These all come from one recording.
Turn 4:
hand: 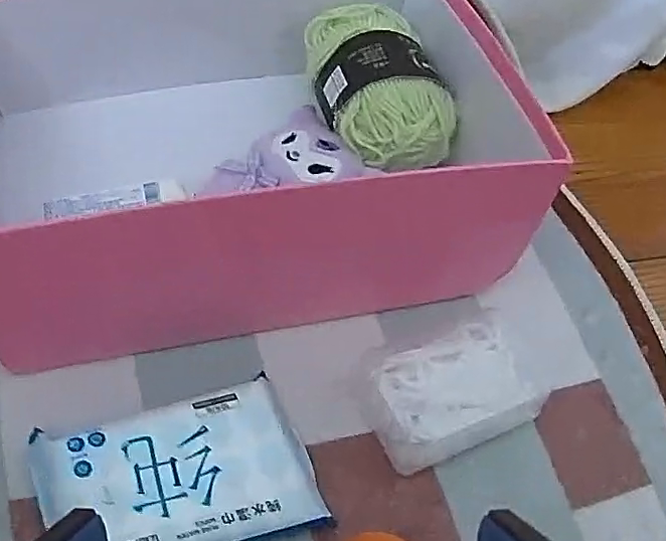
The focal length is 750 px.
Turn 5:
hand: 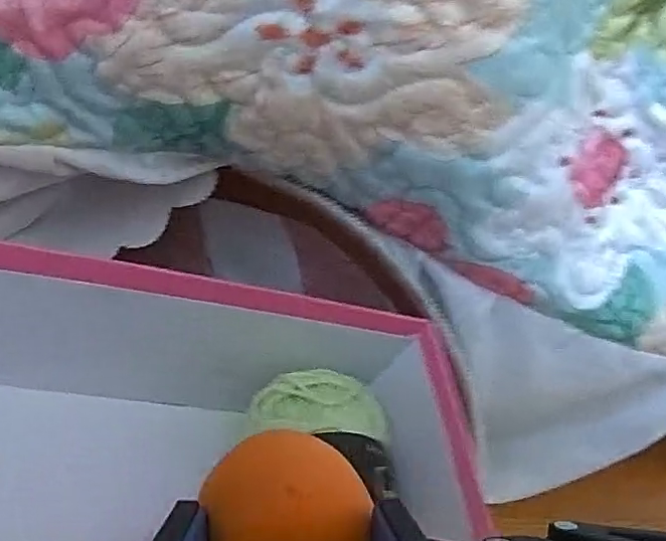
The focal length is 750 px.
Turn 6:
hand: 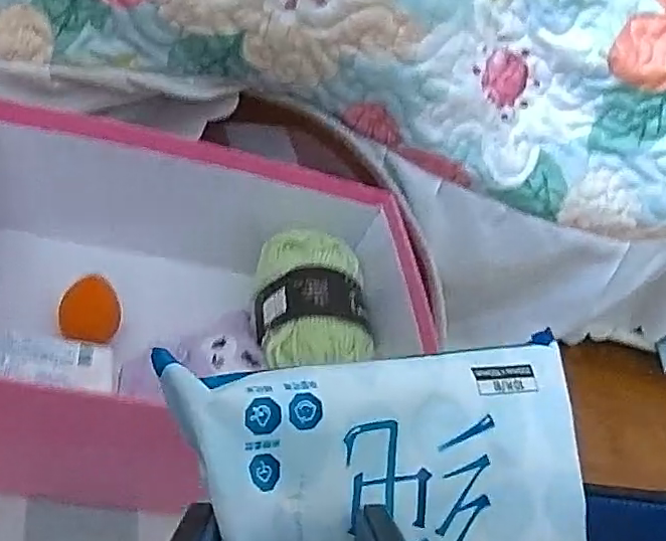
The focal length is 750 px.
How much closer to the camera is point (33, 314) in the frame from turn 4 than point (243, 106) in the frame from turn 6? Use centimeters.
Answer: 23.8
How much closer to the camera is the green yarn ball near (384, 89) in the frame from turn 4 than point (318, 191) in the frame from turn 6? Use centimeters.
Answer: 9.1
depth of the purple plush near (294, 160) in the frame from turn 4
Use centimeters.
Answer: 41.3
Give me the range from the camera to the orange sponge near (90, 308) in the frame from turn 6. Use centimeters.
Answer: 43.3
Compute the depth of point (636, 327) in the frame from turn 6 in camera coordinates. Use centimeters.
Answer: 74.2
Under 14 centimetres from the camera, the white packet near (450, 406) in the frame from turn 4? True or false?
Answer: False.
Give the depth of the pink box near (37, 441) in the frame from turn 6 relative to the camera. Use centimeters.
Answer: 33.0
